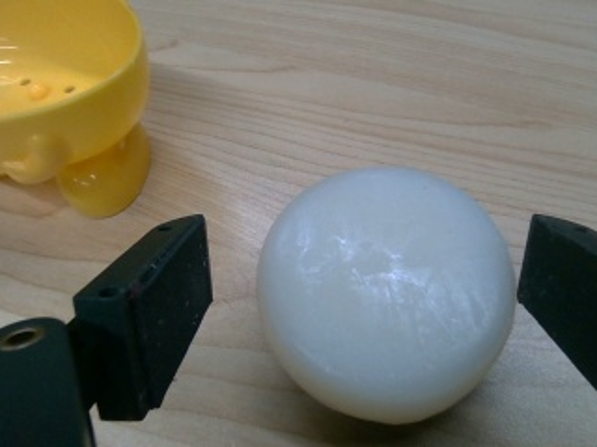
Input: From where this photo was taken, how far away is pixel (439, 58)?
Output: 18.4 cm
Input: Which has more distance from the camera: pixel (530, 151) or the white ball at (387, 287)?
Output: pixel (530, 151)
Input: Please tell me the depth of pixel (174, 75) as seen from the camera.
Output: 19.7 cm
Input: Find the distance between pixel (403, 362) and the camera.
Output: 8.6 cm
